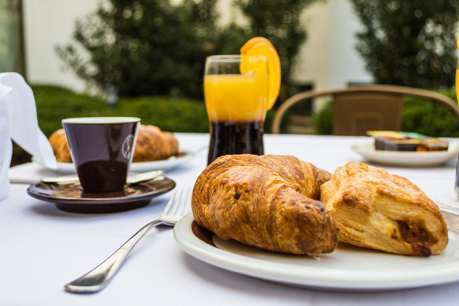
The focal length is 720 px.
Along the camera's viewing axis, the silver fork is five hundred forty-two millimetres out.
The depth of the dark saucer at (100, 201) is six hundred sixty-six millimetres.
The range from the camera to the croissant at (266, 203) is five hundred nineteen millimetres.
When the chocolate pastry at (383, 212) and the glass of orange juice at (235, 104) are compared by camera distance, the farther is the glass of orange juice.
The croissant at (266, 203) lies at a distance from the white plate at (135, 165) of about four hundred three millimetres.
